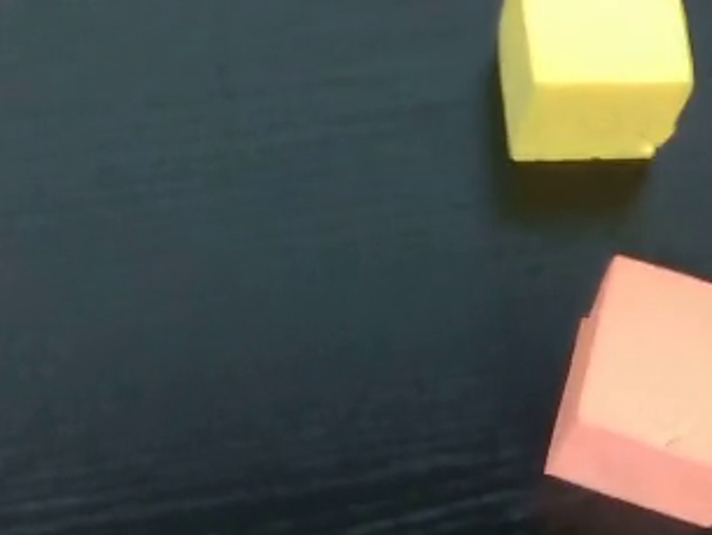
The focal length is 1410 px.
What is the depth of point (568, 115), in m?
0.317
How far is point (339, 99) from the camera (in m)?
0.341
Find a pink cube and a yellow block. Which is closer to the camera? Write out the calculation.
Pink cube: at (673, 381), depth ~ 27.3 cm
Yellow block: at (596, 47), depth ~ 31.1 cm
Compare the depths: 27.3 < 31.1
Closer to the camera: pink cube
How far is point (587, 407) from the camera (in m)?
0.269
